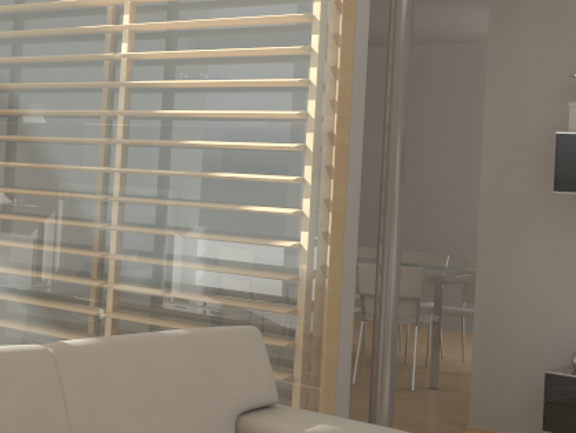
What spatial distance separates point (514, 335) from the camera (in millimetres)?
6571

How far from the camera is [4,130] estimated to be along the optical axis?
444cm

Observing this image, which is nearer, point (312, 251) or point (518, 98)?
point (312, 251)

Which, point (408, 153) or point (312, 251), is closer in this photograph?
point (312, 251)

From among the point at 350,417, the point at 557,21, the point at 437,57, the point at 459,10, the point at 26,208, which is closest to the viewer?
the point at 26,208

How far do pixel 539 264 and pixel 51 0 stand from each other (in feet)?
10.2

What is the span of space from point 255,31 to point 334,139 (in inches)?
28.0

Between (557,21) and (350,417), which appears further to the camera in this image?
(350,417)

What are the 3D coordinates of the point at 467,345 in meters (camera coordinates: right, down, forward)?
(1.54, 1.10, 10.45)

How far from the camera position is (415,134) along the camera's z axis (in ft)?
38.7

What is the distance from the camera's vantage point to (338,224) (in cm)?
579

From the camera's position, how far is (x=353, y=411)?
730 cm

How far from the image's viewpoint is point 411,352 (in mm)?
9890

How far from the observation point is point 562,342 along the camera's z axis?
20.9 ft

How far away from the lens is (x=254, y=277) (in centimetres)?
541

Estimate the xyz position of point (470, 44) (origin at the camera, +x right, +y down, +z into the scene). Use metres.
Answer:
(1.72, -1.61, 11.34)

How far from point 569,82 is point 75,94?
285 centimetres

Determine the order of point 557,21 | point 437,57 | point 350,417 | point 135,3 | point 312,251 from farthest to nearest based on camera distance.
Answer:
point 437,57
point 350,417
point 557,21
point 312,251
point 135,3

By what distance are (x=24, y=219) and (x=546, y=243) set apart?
9.87 ft

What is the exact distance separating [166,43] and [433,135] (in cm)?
694

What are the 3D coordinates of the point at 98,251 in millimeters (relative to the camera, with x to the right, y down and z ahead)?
(-718, 131, 4777)

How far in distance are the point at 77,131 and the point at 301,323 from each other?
5.00 ft

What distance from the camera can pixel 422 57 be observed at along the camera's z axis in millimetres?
11734
